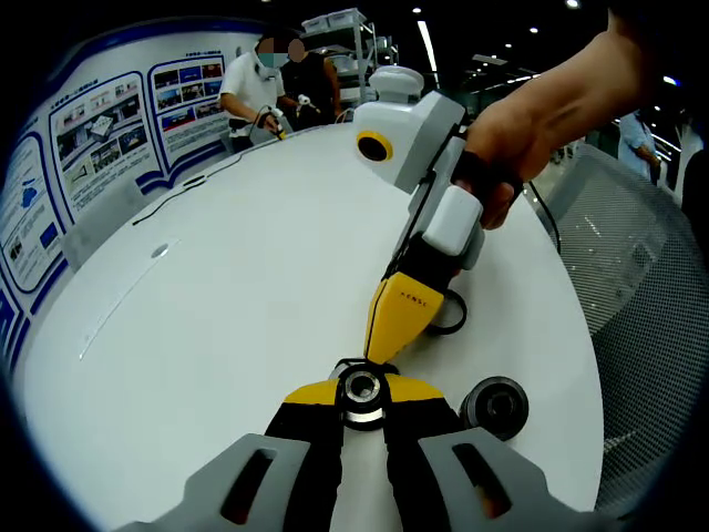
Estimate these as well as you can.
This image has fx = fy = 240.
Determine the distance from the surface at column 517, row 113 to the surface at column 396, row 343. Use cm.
From the surface at column 517, row 113 to the surface at column 396, row 343 it is 17.1 cm.
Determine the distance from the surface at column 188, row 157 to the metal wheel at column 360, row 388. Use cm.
From the surface at column 188, row 157 to the metal wheel at column 360, row 388 it is 248.5 cm.
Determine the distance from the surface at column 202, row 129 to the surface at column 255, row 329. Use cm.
From the surface at column 202, row 129 to the surface at column 255, row 329 it is 251.3 cm.
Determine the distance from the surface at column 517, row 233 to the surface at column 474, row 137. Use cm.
From the surface at column 517, row 233 to the surface at column 474, row 137 it is 19.0 cm.
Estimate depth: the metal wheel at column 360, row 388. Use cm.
The estimated depth of the metal wheel at column 360, row 388 from the camera is 12.6 cm.
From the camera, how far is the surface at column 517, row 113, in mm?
Seen from the camera, the surface at column 517, row 113 lies at a depth of 106 mm.
